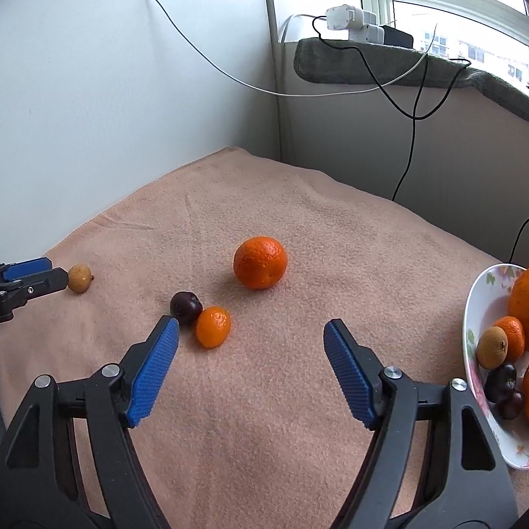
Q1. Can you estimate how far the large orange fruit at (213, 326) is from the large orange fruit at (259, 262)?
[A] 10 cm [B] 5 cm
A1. [B]

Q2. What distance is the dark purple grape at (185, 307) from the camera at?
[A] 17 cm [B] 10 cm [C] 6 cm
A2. [A]

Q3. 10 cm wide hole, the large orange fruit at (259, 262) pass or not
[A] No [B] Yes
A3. [B]

